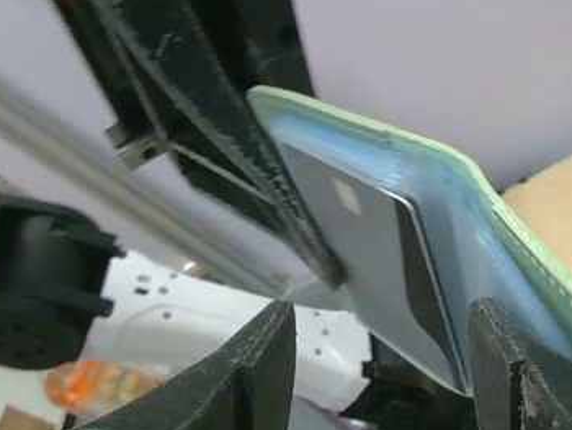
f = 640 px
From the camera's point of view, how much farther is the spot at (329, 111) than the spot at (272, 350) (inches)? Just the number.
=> 2.3
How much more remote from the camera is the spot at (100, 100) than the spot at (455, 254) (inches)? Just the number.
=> 21.8
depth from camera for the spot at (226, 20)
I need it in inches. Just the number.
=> 8.0
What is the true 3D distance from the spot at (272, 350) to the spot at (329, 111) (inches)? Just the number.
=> 3.2
